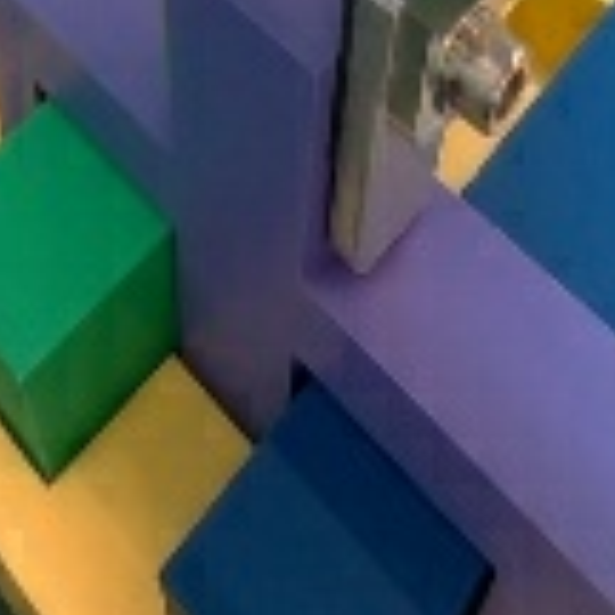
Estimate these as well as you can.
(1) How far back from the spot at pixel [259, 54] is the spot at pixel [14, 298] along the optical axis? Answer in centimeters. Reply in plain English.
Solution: The additional distance from the camera to the spot at pixel [14, 298], beyond the spot at pixel [259, 54], is 3.2 cm.
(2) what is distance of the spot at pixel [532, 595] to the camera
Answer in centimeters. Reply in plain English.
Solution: The camera sees the spot at pixel [532, 595] at a depth of 13.7 cm.
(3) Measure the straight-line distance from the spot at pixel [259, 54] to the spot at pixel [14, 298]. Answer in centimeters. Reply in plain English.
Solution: From the spot at pixel [259, 54] to the spot at pixel [14, 298] it is 6.1 cm.
